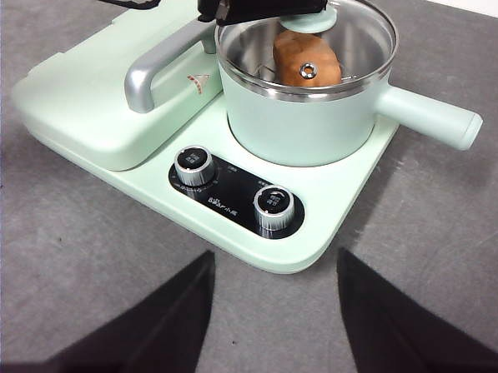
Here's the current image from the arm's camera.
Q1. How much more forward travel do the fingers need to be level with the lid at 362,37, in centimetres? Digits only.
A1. 27.4

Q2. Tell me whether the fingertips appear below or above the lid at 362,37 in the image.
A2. below

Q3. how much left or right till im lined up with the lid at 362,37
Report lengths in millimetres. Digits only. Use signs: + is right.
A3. 83

